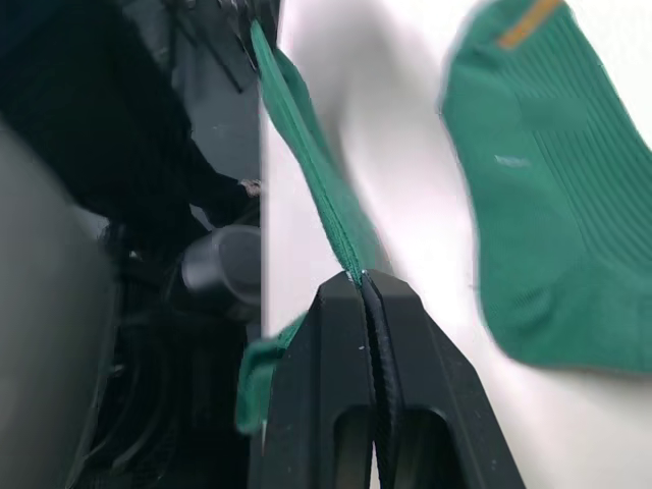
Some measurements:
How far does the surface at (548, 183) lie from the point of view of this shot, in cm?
18.5cm

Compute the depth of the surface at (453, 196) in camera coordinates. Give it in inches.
8.2in

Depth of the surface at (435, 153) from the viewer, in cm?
22.5cm

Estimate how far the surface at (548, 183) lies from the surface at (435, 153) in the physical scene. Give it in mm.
63mm

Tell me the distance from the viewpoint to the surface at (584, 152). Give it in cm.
18.8cm

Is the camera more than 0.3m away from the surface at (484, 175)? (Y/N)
N

